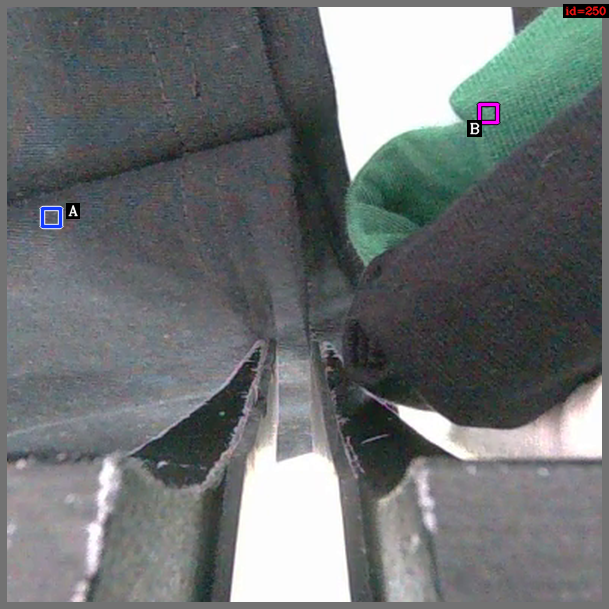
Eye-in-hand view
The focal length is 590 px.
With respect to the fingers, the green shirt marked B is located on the right.
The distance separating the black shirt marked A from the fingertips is 6 cm.
